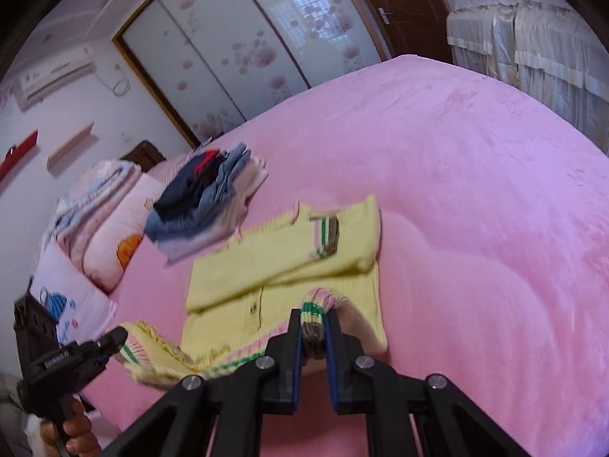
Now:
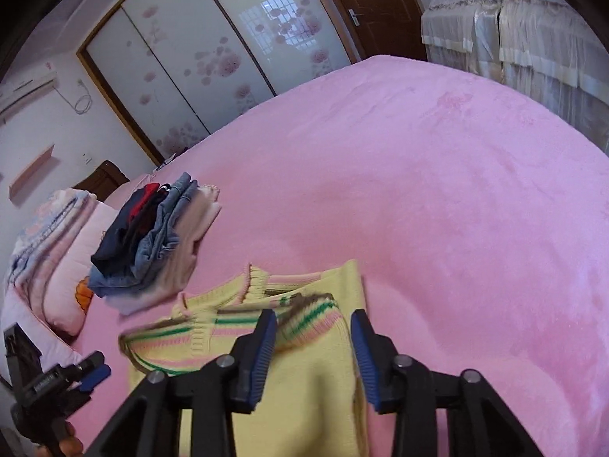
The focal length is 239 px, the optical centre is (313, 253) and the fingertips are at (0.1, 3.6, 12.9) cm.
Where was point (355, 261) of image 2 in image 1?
[373, 196]
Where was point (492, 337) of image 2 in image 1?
[467, 241]
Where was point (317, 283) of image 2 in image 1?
[347, 212]
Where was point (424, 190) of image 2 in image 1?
[425, 156]
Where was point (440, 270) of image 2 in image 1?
[431, 202]
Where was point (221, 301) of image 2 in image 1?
[274, 229]
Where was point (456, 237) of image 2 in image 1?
[443, 183]
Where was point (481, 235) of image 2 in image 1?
[461, 182]
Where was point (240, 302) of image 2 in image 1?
[291, 225]
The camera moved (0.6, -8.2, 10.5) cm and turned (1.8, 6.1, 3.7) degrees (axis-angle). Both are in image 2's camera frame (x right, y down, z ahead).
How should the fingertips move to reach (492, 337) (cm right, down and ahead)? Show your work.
Same point in image 1: (467, 241)
Lens distortion: too large to triangulate
Estimated depth: about 13.5 cm
Right of the camera: about 13.6 cm
Down from the camera: about 6.4 cm
From the fingertips = (right, down, depth) - fingertips = (13.6, 6.4, 13.5) - (0.1, 3.6, 12.9) = (13.5, 2.8, 0.6) cm
Would closing now pinch that exact spot? no
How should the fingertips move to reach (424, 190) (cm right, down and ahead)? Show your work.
Same point in image 1: (425, 156)
Lens distortion: too large to triangulate
Estimated depth: about 25.0 cm
Right of the camera: about 13.0 cm
Down from the camera: about -7.3 cm
From the fingertips = (right, down, depth) - fingertips = (13.0, -7.3, 25.0) - (0.1, 3.6, 12.9) = (12.9, -10.9, 12.1) cm
Would closing now pinch that exact spot? no
